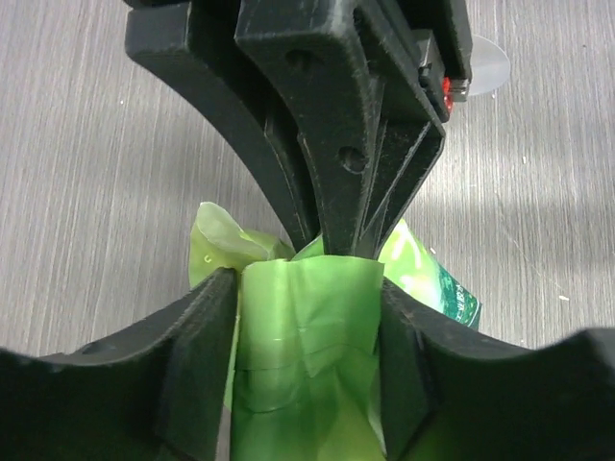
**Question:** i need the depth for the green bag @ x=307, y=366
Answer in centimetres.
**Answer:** 12.3 cm

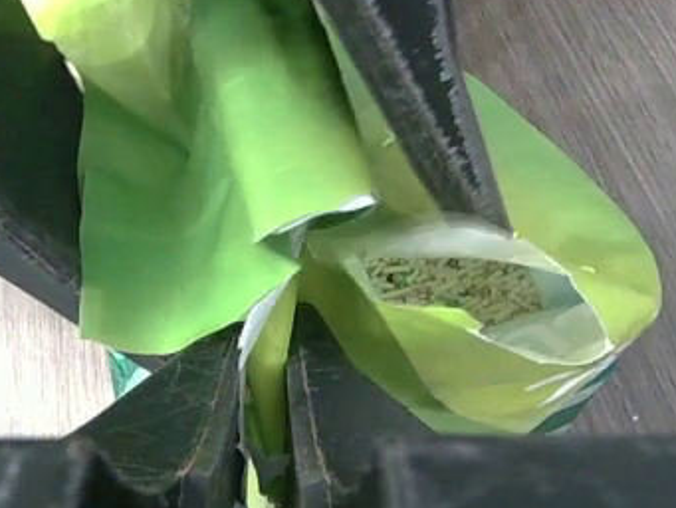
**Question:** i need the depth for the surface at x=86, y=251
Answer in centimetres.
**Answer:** 11.4 cm

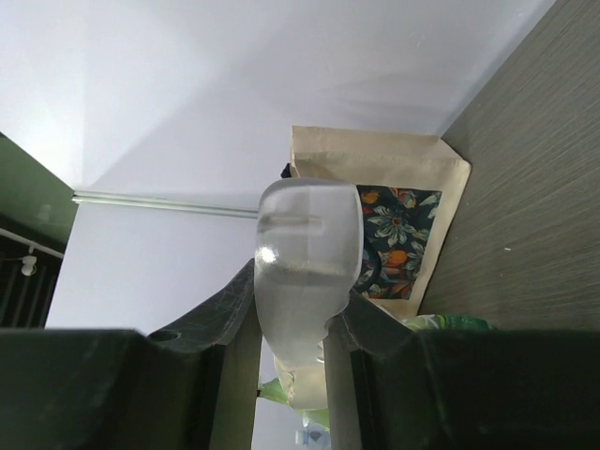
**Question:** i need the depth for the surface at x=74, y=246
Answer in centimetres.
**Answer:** 113.6 cm

